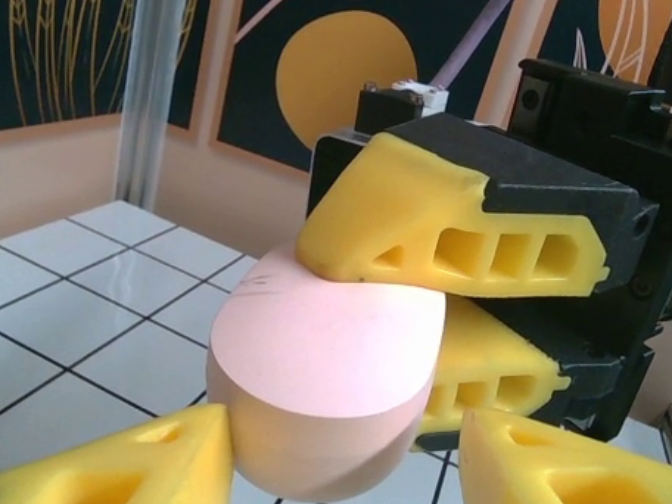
Input: Straight-line distance, the point at (x=442, y=501) to the point at (x=210, y=422) in metres?
Output: 0.412 m
Input: Please report the distance between the lens and the point at (x=47, y=27). Measure in metres.
Output: 0.590 m
Input: distance from the point at (x=47, y=27) to the point at (x=65, y=84) in metres?
Output: 0.069 m
Input: From this vantage point, how far off is the point at (x=523, y=92) in metres?
Output: 0.172 m
Input: How far off is the point at (x=304, y=336) from the point at (x=394, y=413) in metres?
Output: 0.020 m
Input: In this picture, how far from the camera is the point at (x=442, y=501) in metres?
Output: 0.447 m
